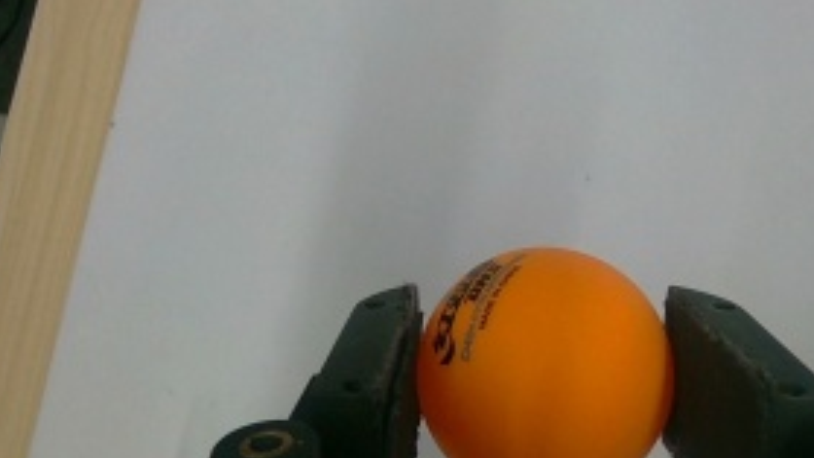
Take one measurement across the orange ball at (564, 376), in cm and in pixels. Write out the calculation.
Actual size: about 3.3 cm
Edges: (418, 376), (669, 376)
Apparent size = 669 - 418 = 251 px
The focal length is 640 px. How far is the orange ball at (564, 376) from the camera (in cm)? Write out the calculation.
Depth = focal length * actual size / apparent size = 640 * 3.3 / 251 = 8.4 cm
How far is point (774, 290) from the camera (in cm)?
24.1
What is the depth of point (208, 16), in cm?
31.5
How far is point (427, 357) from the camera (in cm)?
8.4
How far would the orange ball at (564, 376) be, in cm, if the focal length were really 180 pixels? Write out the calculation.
Depth = focal length * actual size / apparent size = 180 * 3.3 / 251 = 2.4 cm
